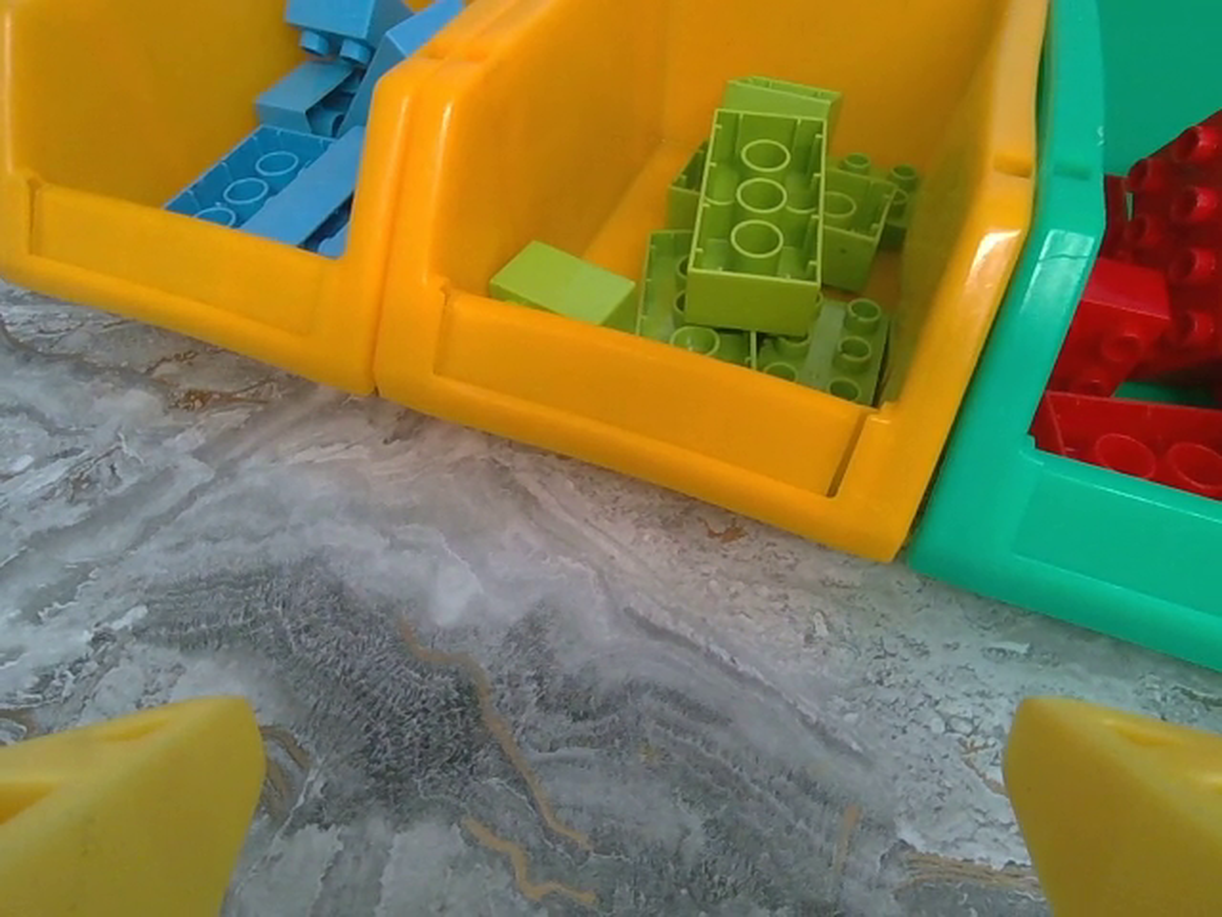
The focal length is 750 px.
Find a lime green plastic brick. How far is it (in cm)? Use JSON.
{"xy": [545, 277], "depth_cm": 18.5}
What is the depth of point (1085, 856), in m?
0.08
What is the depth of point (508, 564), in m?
0.18
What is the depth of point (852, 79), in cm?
22.6
